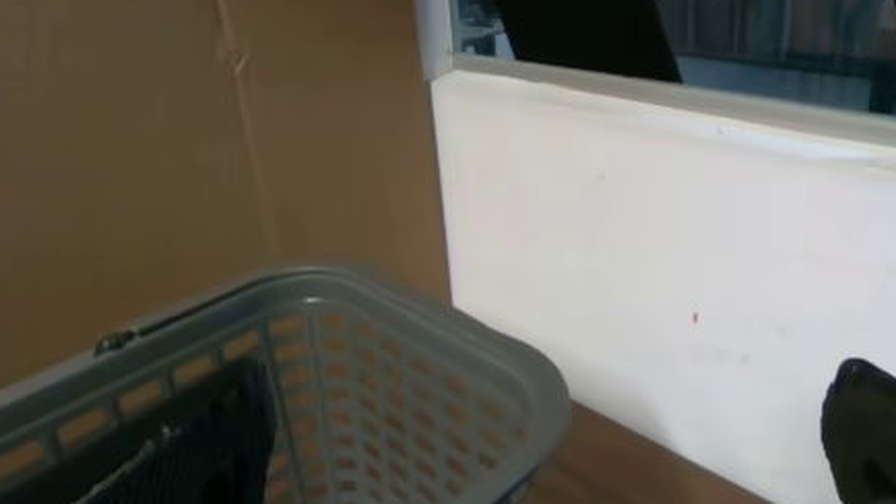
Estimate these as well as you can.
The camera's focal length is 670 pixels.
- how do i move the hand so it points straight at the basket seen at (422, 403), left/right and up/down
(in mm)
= 88 left, then 298 down
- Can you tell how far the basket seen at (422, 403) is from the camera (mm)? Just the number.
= 483
